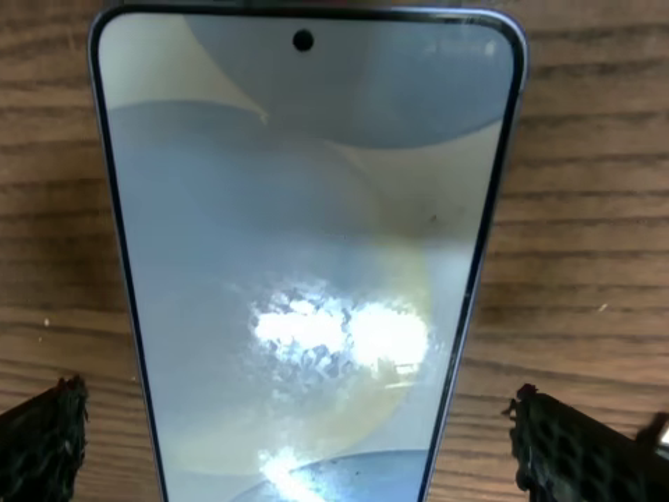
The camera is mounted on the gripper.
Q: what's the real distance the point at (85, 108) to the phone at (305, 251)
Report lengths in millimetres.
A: 53 mm
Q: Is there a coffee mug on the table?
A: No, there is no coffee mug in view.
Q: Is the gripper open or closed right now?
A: The gripper is open, with its two fingers spread wide apart.
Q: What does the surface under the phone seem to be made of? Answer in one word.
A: Wood
